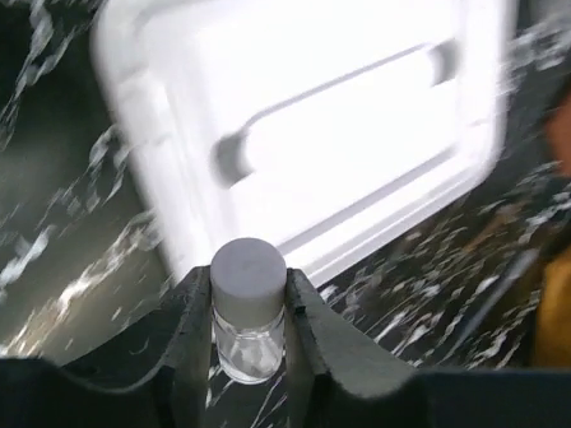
Pick the farther one: the point at (440, 222) or the point at (166, 271).
A. the point at (166, 271) B. the point at (440, 222)

B

Is the point at (292, 205) nearer to the camera than the point at (15, 252), or the other way round?
A. the point at (292, 205) B. the point at (15, 252)

B

depth check: the point at (203, 247) vs the point at (498, 42), which is farther
A. the point at (203, 247) B. the point at (498, 42)

B

If I'm looking through this camera, how far away is the point at (376, 201)?
A. 766 mm B. 373 mm

B

Please determine how far apart the point at (440, 222) and the point at (498, 42) are.
A. 93 mm B. 153 mm C. 56 mm

B

In the actual world, the point at (166, 271) is how far from the point at (292, 205)?
A. 13 mm B. 92 mm C. 25 mm D. 48 mm

B

